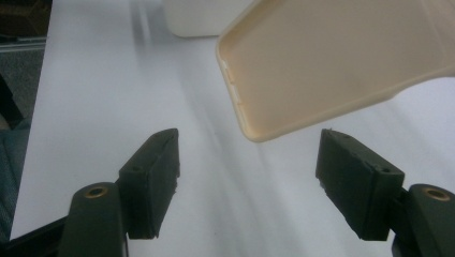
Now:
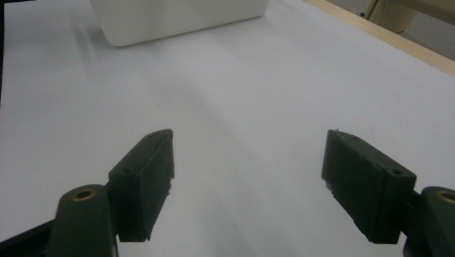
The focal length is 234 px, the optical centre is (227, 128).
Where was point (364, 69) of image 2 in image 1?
out of view
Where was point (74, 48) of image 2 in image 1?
[128, 27]
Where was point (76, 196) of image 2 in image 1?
on the gripper
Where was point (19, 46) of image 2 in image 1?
[68, 11]
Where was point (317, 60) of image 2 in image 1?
[412, 109]
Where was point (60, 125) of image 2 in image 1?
[101, 136]
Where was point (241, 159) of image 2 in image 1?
[311, 240]
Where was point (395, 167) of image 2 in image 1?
on the gripper
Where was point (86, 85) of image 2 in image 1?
[136, 83]
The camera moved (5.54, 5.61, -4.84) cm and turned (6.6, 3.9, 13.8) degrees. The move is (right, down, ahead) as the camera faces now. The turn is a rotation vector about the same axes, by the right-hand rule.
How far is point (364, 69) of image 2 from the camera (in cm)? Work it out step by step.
In image 1: out of view, so can't triangulate
Depth: about 31.1 cm
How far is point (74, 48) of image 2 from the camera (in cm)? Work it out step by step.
In image 1: (128, 27)
Lens distortion: small
Corrected for the turn = (128, 27) rotated by (-6.6, -3.9, -13.8) degrees = (94, 82)
Disparity in y = 82 - 48 = 34 px
Pixels from centre = 82 - 128 = -46 px
Depth = (focal length * move down - pixels from centre * move ahead) / disparity = (234 * 5.61 - (-46) * (-4.84)) / 34 = (1312.74 - 222.64) / 34 = 1090.1 / 34 = 32.1 cm
